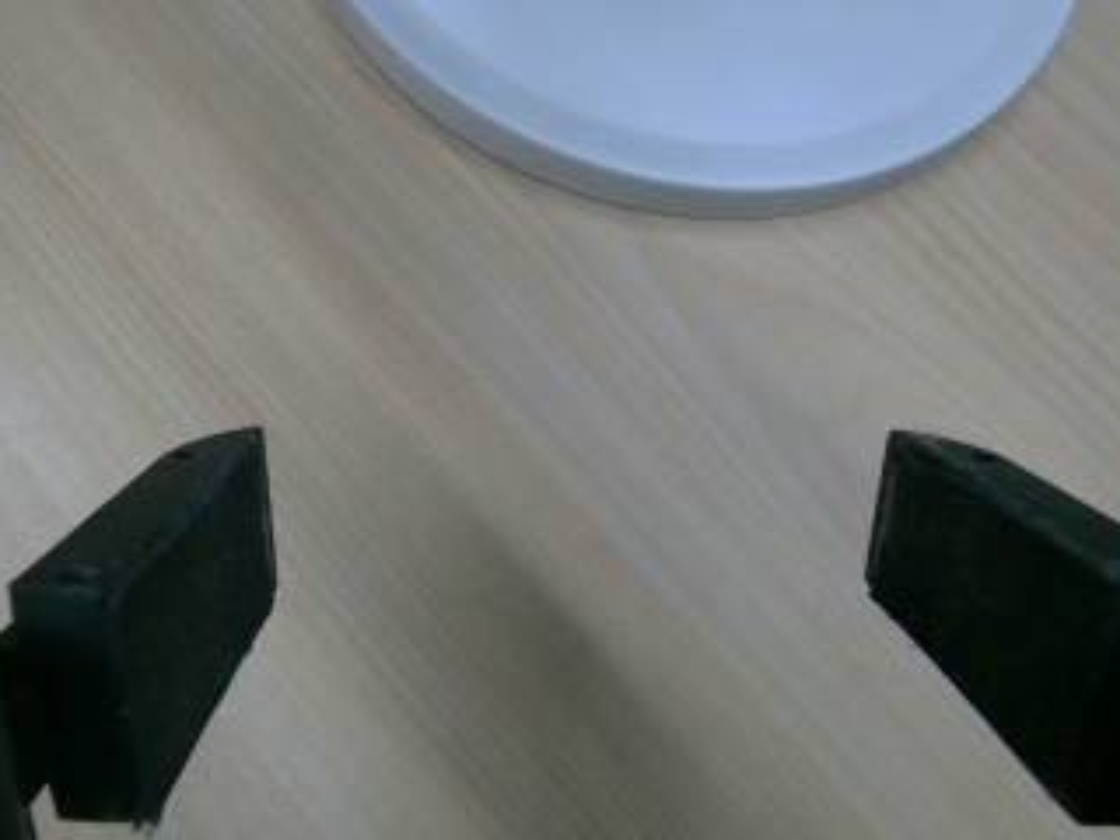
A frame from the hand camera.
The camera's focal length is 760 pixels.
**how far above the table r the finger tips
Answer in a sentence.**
The drop is 4.9 cm.

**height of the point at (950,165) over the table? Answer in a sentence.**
It's 0.0 cm up.

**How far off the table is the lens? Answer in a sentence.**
The camera is at 15.8 cm.

